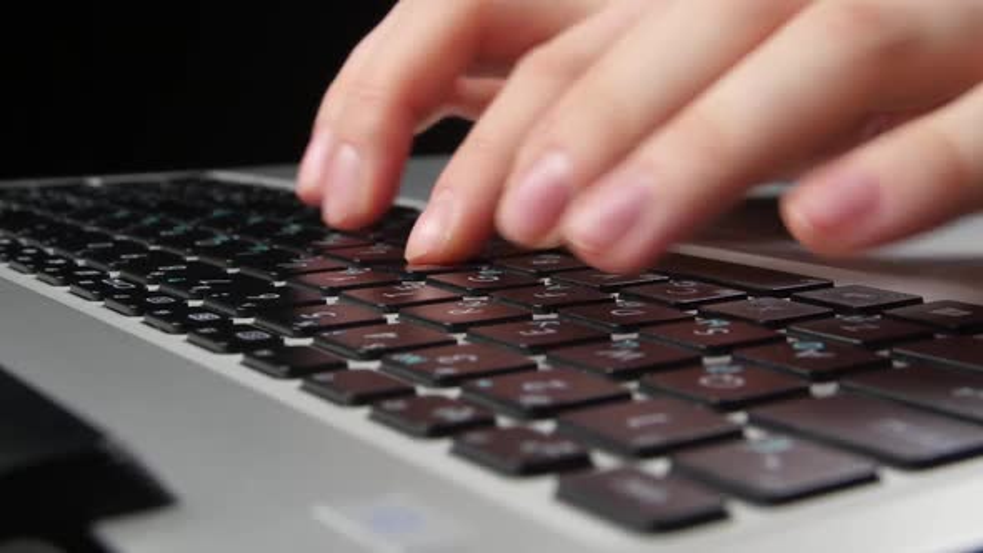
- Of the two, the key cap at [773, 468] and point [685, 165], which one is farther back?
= point [685, 165]
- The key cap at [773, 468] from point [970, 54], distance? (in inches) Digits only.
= 3.8
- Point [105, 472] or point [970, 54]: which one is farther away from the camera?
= point [970, 54]
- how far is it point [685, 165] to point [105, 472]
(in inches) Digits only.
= 3.4
